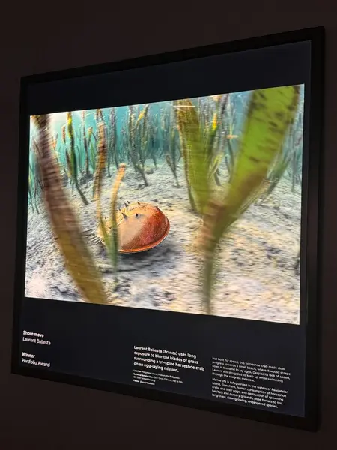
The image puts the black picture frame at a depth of five feet.
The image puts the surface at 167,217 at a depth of six feet.
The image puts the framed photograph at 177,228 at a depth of six feet.
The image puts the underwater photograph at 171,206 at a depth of six feet.
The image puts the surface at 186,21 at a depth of six feet.
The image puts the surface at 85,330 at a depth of six feet.
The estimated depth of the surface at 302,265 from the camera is five feet.
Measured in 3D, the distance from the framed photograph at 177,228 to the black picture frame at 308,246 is one foot.
